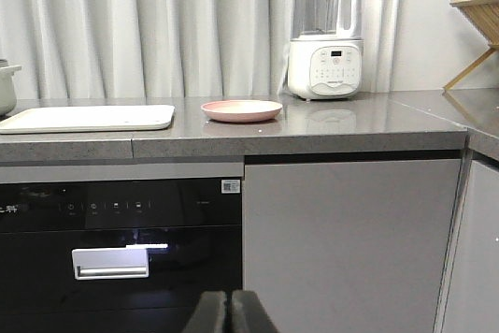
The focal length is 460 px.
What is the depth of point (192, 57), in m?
1.499
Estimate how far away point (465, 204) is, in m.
0.980
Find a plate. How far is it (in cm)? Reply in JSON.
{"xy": [243, 114], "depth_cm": 102.3}
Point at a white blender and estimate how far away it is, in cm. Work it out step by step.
Position in the image: (326, 47)
Opposite edges: (290, 50), (362, 50)
Apparent size = 362 − 290 = 72 px
Real size ≈ 20.4 cm
Depth = focal length × real size ÷ apparent size = 460 × 20.4 ÷ 72 = 130.3 cm
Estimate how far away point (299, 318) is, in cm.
110.3
